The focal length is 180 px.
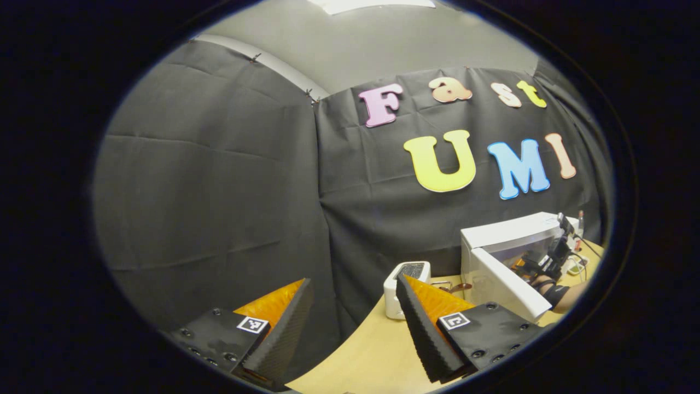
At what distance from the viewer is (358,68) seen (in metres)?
1.87

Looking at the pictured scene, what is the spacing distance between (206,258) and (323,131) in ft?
3.42

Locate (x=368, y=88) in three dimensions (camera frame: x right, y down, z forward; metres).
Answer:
(0.132, -0.916, 1.028)

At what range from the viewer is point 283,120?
83.8cm

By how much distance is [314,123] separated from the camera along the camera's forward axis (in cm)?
112.1

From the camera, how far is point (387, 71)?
1905 mm

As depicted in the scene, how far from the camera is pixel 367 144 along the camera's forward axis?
0.94m

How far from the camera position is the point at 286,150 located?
0.82 meters

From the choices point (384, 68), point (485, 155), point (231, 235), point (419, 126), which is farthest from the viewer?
point (384, 68)

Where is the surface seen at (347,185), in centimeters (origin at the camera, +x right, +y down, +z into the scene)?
(-1.4, -8.6, 93.2)

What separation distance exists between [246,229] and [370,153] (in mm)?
739

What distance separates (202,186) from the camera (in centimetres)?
42.9

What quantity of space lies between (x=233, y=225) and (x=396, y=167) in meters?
0.78

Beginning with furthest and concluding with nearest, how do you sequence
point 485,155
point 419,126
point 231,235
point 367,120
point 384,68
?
point 384,68 > point 367,120 > point 419,126 > point 485,155 > point 231,235

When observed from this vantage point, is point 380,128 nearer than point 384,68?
Yes

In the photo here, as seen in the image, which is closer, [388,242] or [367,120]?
[388,242]

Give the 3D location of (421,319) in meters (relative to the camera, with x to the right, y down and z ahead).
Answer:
(0.041, 0.077, 0.071)

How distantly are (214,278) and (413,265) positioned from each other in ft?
2.34

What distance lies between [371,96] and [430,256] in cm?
116.7

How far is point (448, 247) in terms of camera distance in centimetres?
69.8

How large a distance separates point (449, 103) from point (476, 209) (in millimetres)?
702

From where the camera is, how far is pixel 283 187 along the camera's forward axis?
0.76 m

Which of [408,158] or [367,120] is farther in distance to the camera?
[367,120]
